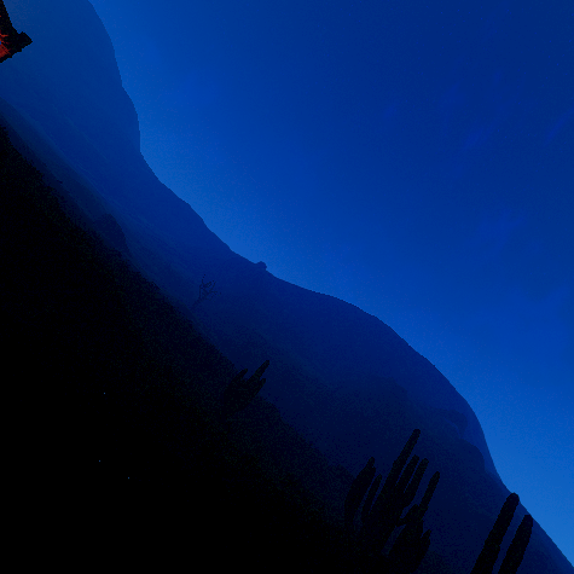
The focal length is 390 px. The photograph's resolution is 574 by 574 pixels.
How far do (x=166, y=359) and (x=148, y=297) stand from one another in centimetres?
504

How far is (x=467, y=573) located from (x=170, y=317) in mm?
35969

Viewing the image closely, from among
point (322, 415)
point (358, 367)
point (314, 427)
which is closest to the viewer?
point (314, 427)

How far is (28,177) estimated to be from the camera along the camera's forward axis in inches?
671

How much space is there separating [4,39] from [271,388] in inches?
1855

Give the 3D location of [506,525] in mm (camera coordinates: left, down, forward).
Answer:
(-5145, 5532, 9061)

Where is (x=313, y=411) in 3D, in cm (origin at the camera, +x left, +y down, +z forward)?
(-370, 1675, 5336)

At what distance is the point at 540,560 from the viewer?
138 feet

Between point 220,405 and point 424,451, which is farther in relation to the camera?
point 424,451

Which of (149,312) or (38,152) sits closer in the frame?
(149,312)

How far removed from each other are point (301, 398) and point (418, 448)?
670 inches

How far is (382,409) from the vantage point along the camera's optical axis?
5876 cm

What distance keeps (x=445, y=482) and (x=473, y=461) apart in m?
12.2

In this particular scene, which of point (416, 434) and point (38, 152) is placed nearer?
point (416, 434)

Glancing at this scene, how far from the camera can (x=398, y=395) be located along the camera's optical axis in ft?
213

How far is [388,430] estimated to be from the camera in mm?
53623

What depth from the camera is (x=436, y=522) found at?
41.6 meters

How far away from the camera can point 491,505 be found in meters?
49.4

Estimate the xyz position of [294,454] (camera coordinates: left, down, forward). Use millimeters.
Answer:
(-603, 12542, 29810)

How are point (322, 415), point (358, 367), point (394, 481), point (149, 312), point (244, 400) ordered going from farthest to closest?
1. point (358, 367)
2. point (322, 415)
3. point (149, 312)
4. point (244, 400)
5. point (394, 481)

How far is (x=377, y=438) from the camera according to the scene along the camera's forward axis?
51454 mm

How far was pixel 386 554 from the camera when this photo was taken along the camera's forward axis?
2447cm

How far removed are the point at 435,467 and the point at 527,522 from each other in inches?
1843
